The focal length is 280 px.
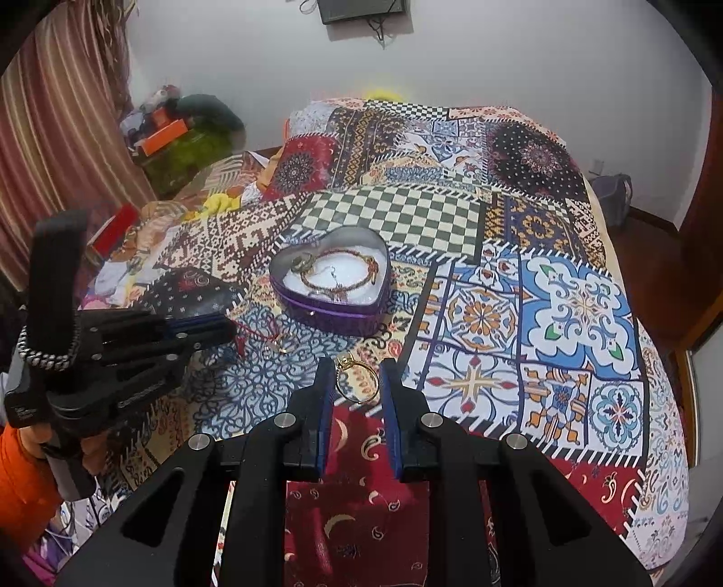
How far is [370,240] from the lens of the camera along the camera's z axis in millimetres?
242

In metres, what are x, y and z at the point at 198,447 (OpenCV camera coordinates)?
(-0.043, 0.042, 0.062)

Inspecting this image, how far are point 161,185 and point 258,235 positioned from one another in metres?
1.645

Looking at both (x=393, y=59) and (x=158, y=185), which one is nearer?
(x=393, y=59)

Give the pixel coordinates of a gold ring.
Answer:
[358, 379]

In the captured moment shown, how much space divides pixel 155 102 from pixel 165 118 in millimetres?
224

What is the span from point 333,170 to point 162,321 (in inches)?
19.93

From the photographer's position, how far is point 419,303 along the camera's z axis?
8.76 inches

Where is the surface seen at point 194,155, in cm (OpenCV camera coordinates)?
(-91.7, -83.3, 127.8)

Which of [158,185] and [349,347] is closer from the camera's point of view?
[349,347]

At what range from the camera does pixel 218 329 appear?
18.6cm

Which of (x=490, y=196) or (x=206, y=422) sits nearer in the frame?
(x=206, y=422)

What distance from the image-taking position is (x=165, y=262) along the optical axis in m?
0.338

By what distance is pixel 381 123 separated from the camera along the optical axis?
1.930 ft

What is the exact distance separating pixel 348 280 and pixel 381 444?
125 mm

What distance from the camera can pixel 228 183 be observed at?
3.098 feet

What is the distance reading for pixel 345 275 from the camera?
0.225 meters

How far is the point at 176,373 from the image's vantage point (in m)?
0.130
